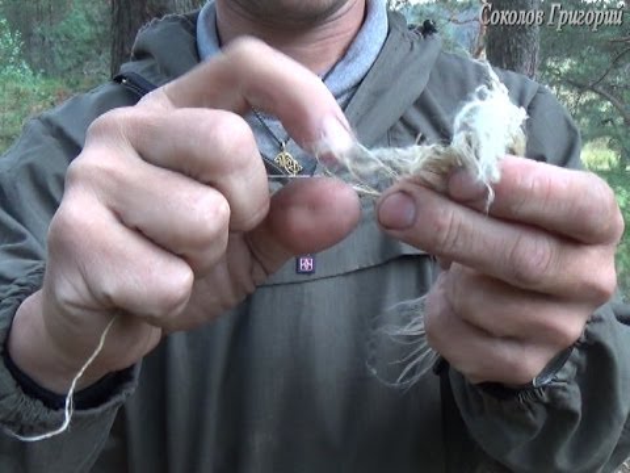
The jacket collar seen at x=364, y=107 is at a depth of 720mm.
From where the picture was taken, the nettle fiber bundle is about 515mm away.
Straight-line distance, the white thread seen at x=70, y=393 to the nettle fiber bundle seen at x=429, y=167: 185mm.
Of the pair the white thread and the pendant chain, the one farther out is the pendant chain.
